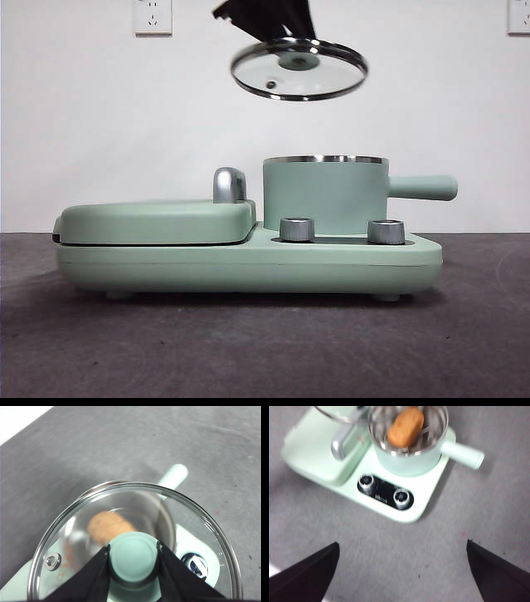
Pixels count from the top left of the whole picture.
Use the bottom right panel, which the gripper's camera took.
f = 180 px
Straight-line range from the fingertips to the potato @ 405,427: twenty-nine centimetres.
